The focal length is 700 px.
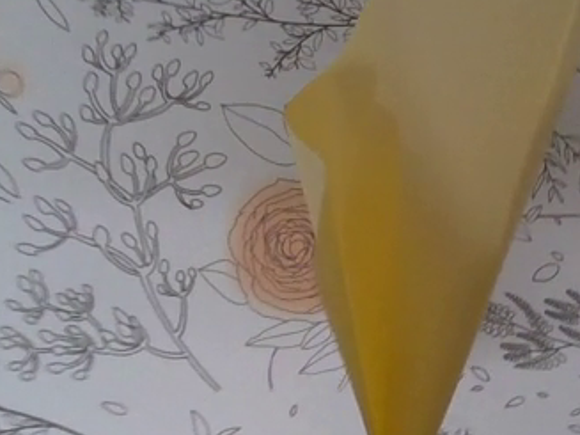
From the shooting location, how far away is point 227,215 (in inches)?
7.89

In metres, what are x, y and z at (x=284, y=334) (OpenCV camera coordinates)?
(-0.001, 0.034, 0.200)

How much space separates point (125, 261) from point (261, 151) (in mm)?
49

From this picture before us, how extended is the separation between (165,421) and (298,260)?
0.195ft

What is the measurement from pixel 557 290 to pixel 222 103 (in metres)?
0.113

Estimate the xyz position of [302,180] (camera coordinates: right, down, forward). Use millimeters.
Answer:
(4, -10, 197)

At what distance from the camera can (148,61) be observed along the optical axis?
20.1 centimetres

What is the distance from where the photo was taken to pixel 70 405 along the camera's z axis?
7.84 inches

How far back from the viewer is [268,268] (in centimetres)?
20.0

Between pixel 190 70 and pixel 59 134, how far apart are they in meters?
0.040

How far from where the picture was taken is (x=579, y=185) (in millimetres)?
202

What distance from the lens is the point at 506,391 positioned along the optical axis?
0.201 m

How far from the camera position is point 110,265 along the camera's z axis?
0.200 metres

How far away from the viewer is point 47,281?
20.0 cm

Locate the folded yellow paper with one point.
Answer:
(472, 109)

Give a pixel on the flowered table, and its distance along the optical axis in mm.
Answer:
(22,288), 199 mm
